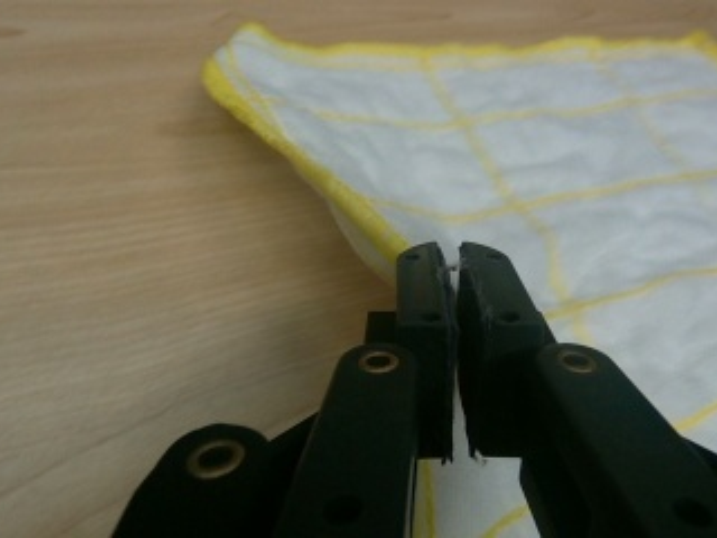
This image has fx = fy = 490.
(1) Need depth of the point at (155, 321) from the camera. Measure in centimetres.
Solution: I'd say 13.3 centimetres.
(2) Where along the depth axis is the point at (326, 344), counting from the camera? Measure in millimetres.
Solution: 136 millimetres or so.
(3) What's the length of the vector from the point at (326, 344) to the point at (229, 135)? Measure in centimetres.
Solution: 8.2 centimetres or so.
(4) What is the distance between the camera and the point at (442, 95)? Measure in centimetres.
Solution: I'd say 20.3 centimetres.
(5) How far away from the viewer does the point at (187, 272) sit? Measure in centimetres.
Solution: Looks like 14.1 centimetres.
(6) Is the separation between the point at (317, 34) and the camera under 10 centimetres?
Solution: No
